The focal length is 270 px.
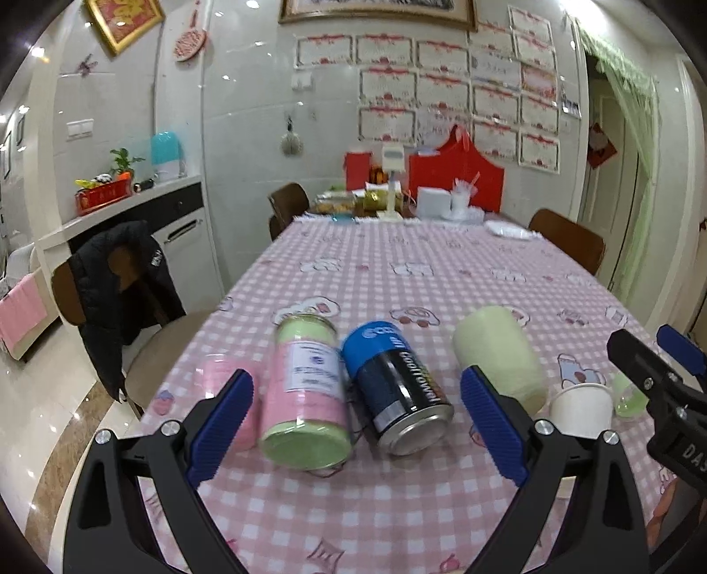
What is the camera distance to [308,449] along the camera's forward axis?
0.167 meters

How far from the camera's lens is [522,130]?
39.39 inches

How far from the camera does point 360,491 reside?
17.1cm

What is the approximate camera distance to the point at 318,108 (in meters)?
1.046

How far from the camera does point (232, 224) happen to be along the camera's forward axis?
4.459 ft

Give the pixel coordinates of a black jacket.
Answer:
[119,292]

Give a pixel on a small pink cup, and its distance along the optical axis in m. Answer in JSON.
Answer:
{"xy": [217, 376], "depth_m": 0.194}

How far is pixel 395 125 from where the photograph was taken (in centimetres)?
107.5

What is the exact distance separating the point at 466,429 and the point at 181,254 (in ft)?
4.509

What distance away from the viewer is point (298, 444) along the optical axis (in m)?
0.163

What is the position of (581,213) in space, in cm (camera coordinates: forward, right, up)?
(168.8, 197.2, 71.5)

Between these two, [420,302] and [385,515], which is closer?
[385,515]

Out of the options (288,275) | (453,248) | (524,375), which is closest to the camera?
(524,375)

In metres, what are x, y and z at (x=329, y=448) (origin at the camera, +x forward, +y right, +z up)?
(0.168, -0.018, -0.106)

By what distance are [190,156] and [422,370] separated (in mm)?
1556

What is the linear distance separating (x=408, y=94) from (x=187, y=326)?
52.87 inches

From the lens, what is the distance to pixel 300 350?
0.218 m

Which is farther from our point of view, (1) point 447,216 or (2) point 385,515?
(1) point 447,216

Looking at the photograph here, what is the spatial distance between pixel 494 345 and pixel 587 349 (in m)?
0.241
